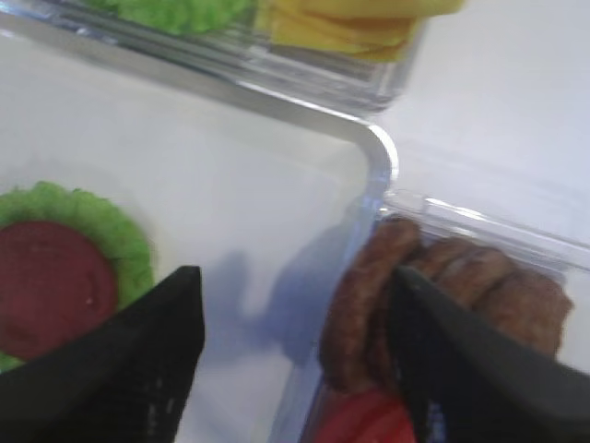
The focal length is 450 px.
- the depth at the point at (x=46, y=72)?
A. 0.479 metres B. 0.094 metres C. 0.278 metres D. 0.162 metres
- C.
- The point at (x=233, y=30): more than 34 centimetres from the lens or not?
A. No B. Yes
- A.
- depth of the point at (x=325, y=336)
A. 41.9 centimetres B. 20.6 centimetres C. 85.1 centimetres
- B.
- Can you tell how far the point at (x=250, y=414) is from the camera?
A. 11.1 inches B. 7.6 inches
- A.
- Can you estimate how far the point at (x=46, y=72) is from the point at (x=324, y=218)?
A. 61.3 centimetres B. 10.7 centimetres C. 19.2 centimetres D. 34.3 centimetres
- C.
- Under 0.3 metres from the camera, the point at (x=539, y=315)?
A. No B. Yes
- B.
